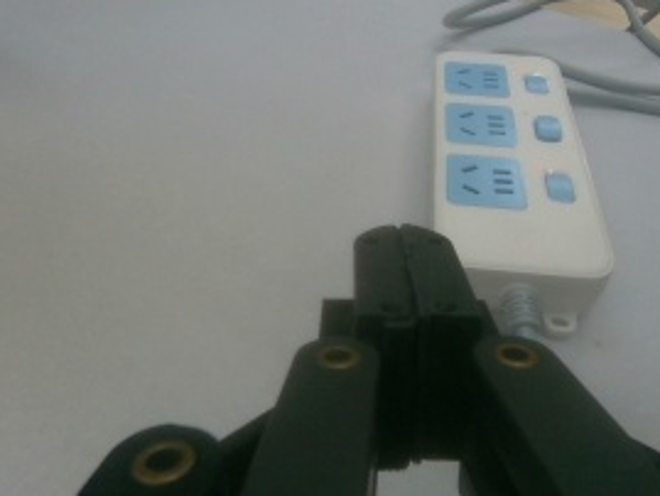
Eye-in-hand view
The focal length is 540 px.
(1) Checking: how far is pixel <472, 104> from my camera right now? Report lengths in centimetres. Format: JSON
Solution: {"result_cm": 27.0}
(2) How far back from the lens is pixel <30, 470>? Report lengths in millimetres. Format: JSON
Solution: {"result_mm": 185}
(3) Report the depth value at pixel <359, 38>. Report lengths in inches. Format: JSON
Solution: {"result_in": 14.7}
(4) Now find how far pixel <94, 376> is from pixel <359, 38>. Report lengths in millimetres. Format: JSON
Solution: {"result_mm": 282}
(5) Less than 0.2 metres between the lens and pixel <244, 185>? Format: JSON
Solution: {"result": false}
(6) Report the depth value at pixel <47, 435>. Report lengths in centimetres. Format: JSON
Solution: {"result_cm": 19.3}
